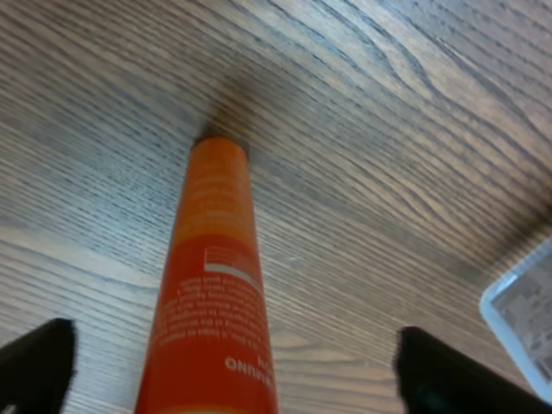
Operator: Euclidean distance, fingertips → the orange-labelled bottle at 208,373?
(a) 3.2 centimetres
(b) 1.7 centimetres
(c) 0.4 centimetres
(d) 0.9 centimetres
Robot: (a)
